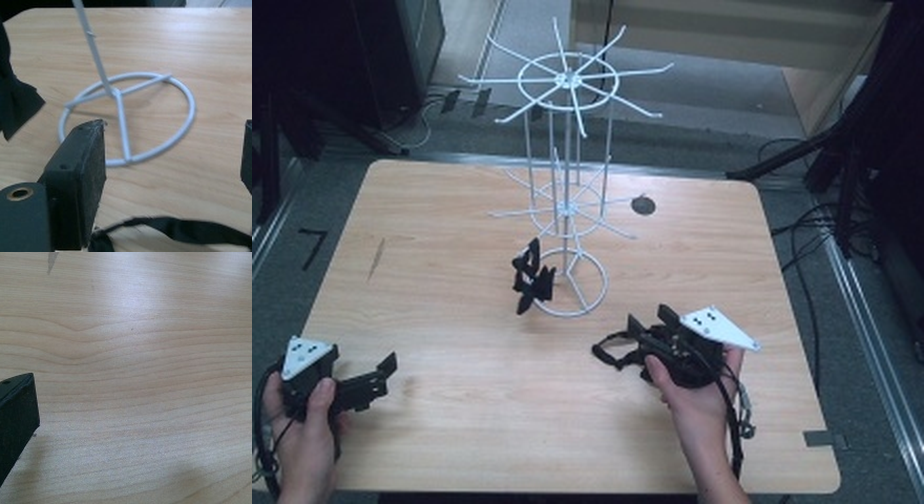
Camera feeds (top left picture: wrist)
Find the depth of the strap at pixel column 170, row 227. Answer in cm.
About 17.0 centimeters
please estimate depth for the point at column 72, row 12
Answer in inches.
About 22.1 inches
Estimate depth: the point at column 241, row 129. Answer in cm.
About 23.6 centimeters
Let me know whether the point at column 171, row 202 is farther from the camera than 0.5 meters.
No
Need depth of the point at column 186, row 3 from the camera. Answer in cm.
About 222.6 centimeters
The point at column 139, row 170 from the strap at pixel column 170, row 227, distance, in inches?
About 2.7 inches
